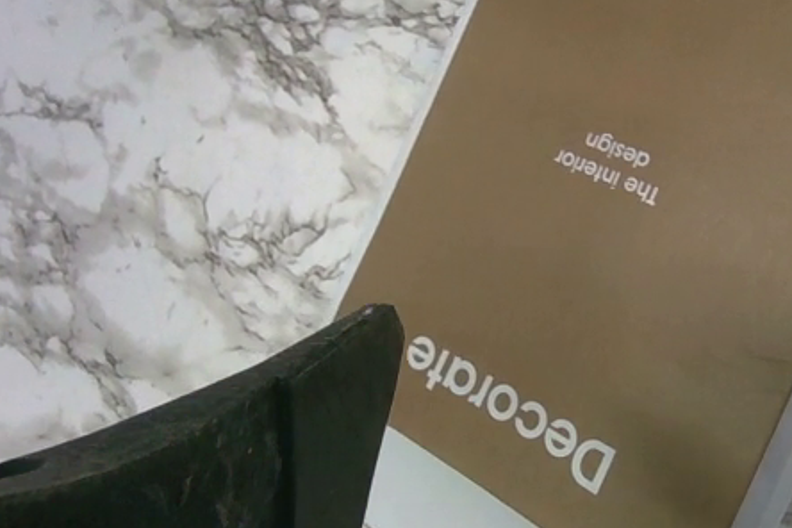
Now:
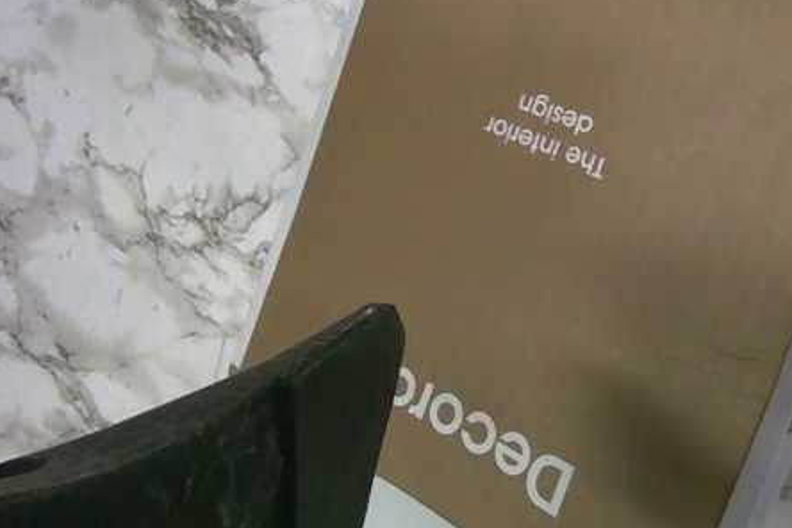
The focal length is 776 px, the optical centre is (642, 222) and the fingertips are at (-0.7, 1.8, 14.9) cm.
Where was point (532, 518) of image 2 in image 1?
[575, 495]
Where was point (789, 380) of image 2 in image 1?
out of view
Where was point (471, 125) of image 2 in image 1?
[543, 157]
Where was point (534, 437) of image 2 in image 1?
[581, 424]
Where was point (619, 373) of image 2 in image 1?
[659, 371]
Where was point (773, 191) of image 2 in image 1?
out of view
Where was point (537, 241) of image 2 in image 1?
[594, 256]
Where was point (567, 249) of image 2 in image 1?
[620, 264]
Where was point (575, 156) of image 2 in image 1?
[632, 185]
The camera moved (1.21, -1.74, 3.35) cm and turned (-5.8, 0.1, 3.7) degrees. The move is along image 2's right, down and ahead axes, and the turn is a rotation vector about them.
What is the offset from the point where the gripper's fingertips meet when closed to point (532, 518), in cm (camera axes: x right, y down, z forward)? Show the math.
Same point in image 1: (575, 495)
Lens distortion: small
With the camera's turn undone = (575, 495) rotated by (5.8, -0.1, -3.7) degrees = (590, 413)
Shift in y = 413 − 518 = -105 px
Pixels from centre = 413 − 222 = 191 px
Depth = (focal length × move down − pixels from centre × move ahead) / shift = (776 × (-1.74) − 191 × 3.35) / (-105) = (-1350.24 − 639.85) / (-105) = -1990.09 / (-105) = 19.0 cm
Right of the camera = (x − centre x) × depth / focal length = (532 − 642) × 19.0 / 776 = -2.7 cm
Down from the camera = (y − centre y) × depth / focal length = (518 − 222) × 19.0 / 776 = 7.2 cm
Offset = (right, down, depth) − fingertips = (-2.7, 7.2, 19.0) − (-0.7, 1.8, 14.9) = (-2.0, 5.4, 4.1) cm
Between the fingers? no
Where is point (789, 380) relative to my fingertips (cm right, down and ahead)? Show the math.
Same point in image 1: out of view, so can't triangulate
Depth ≈ 17.4 cm
Right of the camera = (x − centre x) × depth / focal length = (789 − 642) × 17.4 / 776 = 3.3 cm
Down from the camera = (y − centre y) × depth / focal length = (380 − 222) × 17.4 / 776 = 3.5 cm
Offset = (right, down, depth) − fingertips = (3.3, 3.5, 17.4) − (-0.7, 1.8, 14.9) = (4.0, 1.7, 2.5) cm
Between the fingers? no
